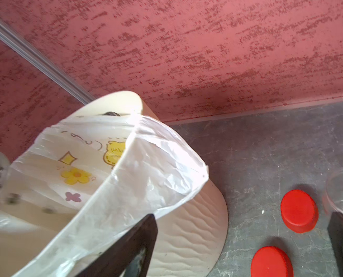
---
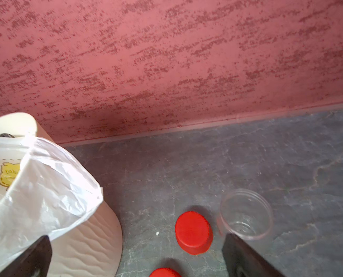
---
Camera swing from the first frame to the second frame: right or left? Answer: Right
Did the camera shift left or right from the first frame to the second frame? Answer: Right
